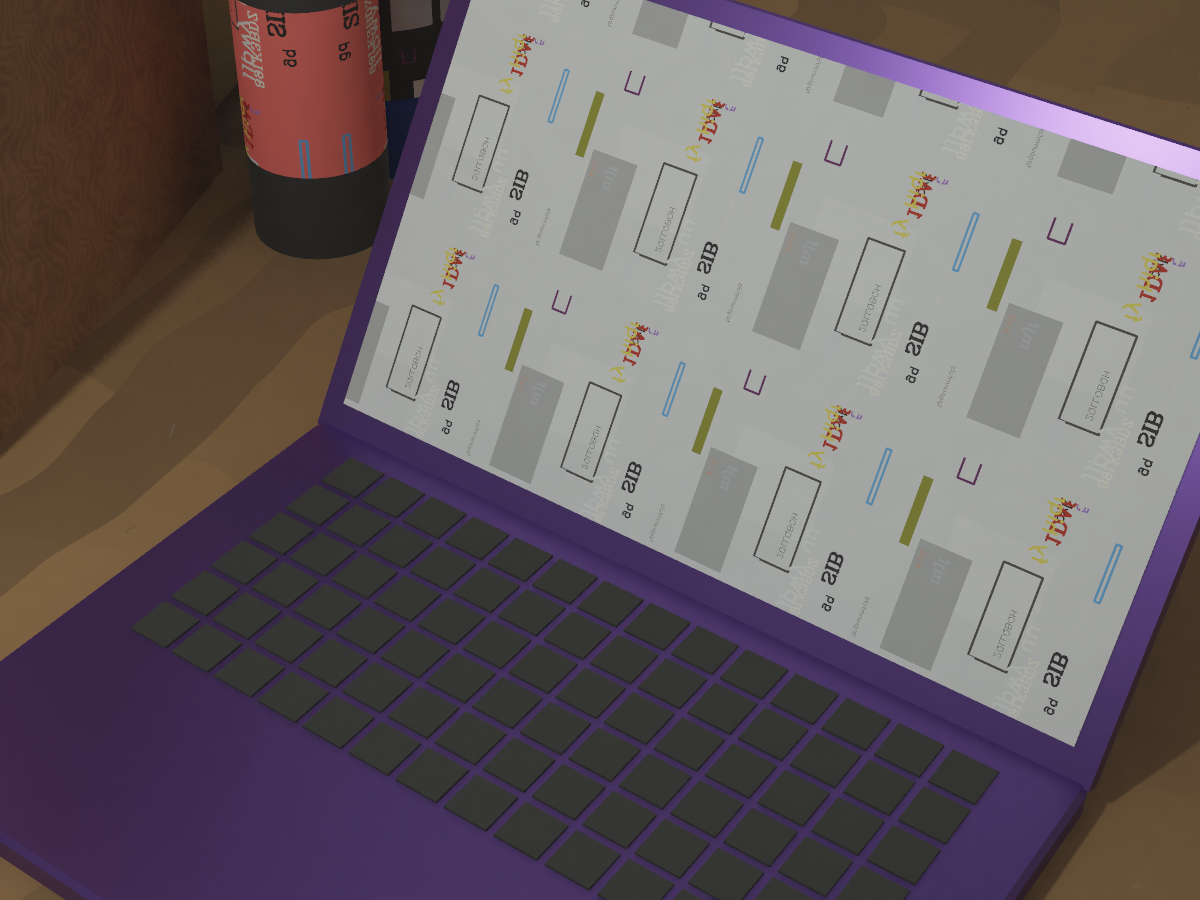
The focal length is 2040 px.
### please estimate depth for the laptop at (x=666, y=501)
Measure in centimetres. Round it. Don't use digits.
seventy centimetres

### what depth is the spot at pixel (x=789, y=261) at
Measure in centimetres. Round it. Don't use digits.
sixty-seven centimetres

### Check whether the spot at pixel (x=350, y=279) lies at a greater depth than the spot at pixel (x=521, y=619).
yes

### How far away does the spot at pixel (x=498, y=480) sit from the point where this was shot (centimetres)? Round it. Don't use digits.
seventy-three centimetres

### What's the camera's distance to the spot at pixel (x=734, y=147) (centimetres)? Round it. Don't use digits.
sixty-eight centimetres

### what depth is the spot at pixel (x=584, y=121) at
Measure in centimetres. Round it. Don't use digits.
seventy-one centimetres

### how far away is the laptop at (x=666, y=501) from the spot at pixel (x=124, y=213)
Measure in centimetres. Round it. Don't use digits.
twenty-nine centimetres

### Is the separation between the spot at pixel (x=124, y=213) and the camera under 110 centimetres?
yes

